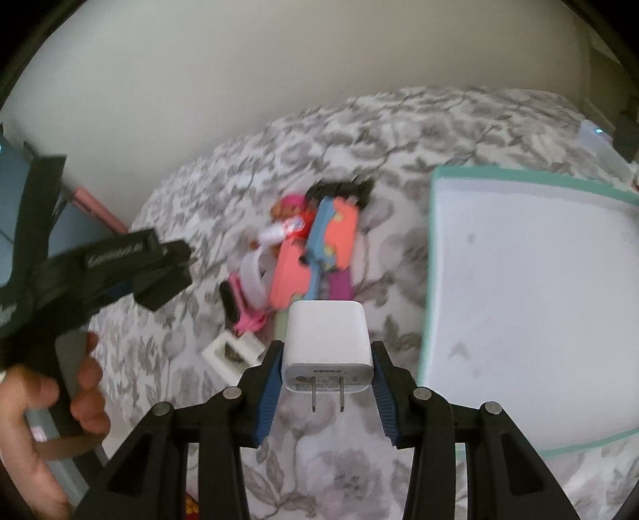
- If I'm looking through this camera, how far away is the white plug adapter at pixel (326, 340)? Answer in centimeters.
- 10.8 centimeters
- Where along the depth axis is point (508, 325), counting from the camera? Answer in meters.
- 0.143 meters
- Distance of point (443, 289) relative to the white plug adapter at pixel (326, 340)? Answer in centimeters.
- 11.8 centimeters
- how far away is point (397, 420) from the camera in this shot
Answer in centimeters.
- 6.7 centimeters
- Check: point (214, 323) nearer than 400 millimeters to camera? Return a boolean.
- true
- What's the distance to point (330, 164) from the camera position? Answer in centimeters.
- 31.0 centimeters
